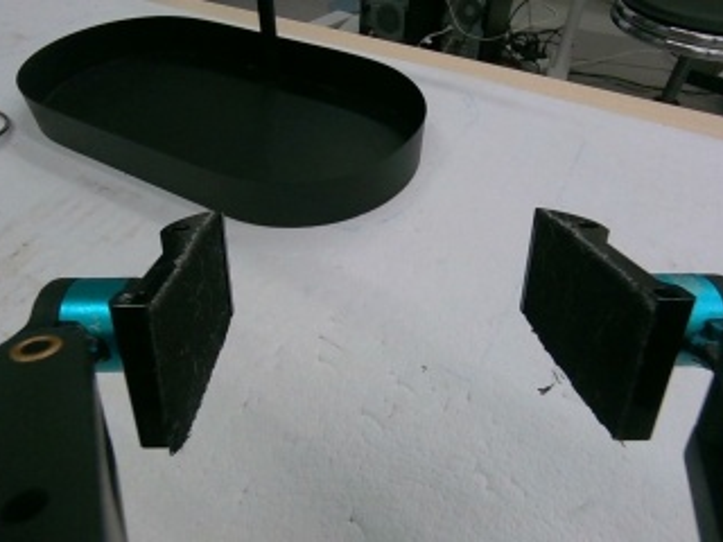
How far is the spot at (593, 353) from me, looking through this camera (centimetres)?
8.9 centimetres
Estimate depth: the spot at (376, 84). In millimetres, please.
341 millimetres
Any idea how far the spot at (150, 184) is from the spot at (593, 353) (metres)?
0.266 metres
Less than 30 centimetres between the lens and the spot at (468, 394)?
Yes
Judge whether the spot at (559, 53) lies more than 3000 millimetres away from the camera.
No
